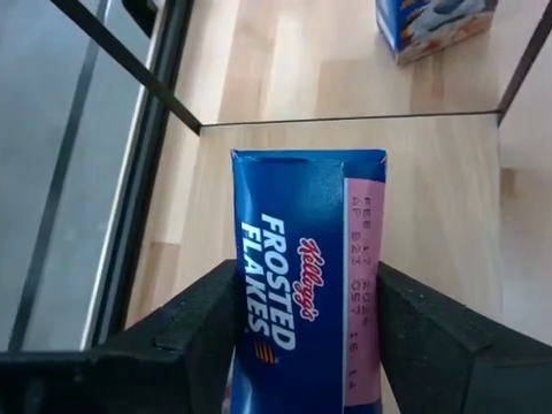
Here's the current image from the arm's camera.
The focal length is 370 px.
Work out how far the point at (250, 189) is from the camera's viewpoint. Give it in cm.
Estimated at 9.3 cm.
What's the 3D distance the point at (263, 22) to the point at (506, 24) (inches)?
The distance is about 7.7 in.
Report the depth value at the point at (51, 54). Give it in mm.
About 1819 mm from the camera.
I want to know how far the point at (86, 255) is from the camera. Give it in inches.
It's about 55.7 in away.
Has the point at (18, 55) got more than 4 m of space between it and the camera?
No
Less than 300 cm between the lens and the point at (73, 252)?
Yes
